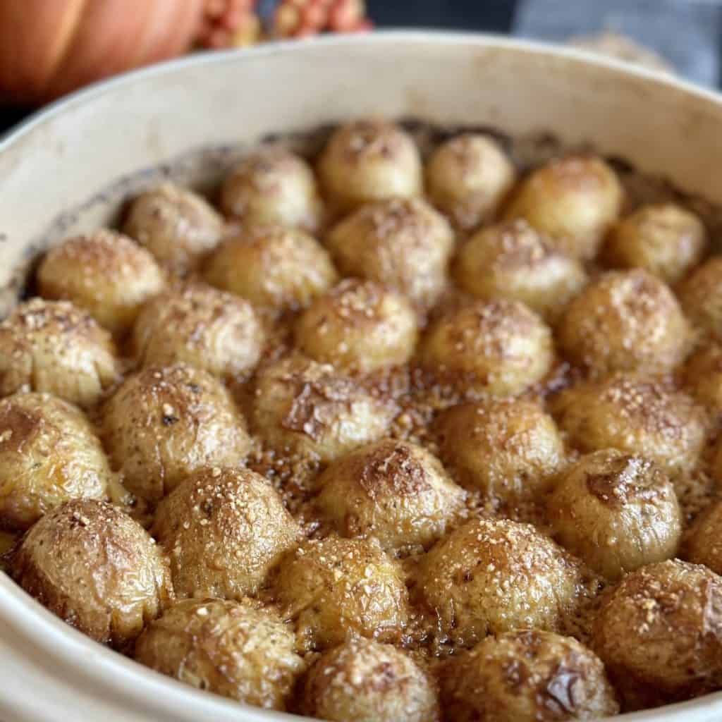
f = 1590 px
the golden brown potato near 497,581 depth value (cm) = 40.5
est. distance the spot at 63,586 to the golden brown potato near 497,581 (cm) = 10.9
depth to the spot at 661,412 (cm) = 46.1
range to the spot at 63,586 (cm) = 39.4
